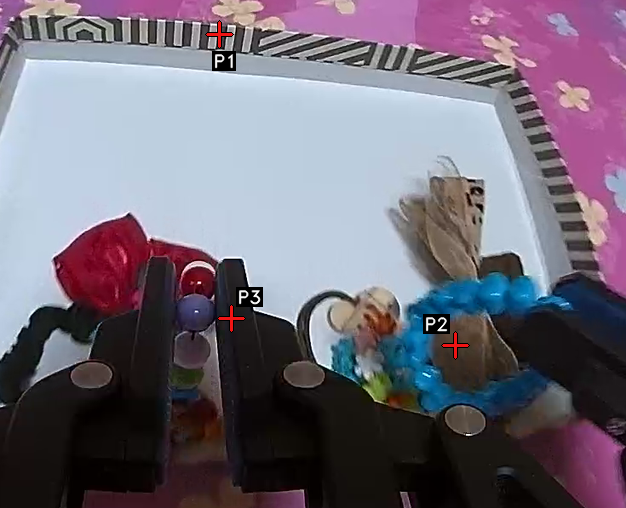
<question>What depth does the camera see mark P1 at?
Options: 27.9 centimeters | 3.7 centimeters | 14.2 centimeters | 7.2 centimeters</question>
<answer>27.9 centimeters</answer>
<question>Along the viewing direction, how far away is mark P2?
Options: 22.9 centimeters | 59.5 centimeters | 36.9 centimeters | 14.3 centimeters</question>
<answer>22.9 centimeters</answer>
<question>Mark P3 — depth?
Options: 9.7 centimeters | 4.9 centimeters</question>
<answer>9.7 centimeters</answer>
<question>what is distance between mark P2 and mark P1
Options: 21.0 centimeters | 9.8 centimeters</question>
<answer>21.0 centimeters</answer>
